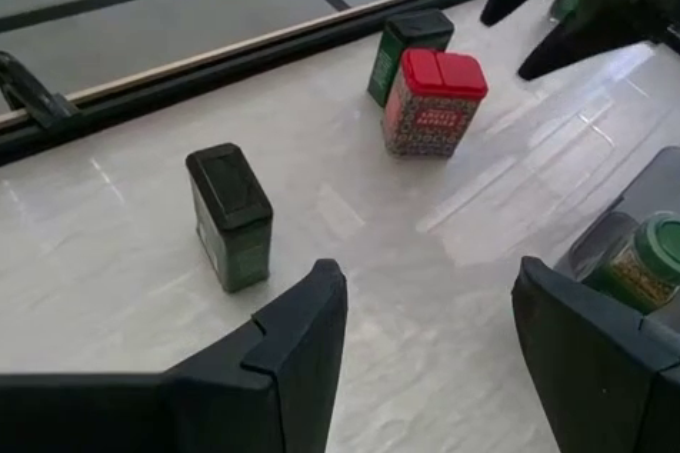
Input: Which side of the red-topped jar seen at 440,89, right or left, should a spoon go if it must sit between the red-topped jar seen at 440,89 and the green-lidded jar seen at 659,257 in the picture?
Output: Right.
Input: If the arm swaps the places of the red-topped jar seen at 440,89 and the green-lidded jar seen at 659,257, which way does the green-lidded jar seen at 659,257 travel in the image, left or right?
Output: Left.
